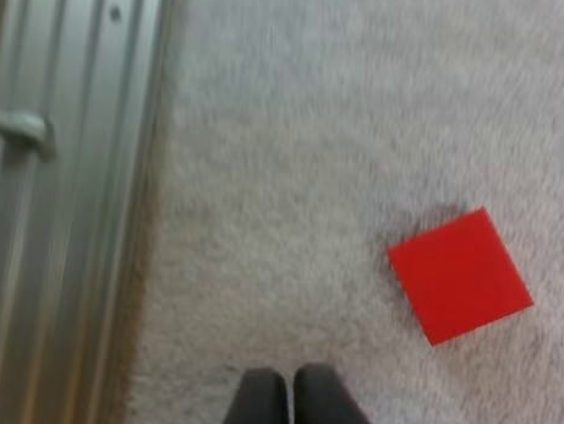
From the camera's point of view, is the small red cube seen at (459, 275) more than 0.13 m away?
Yes.
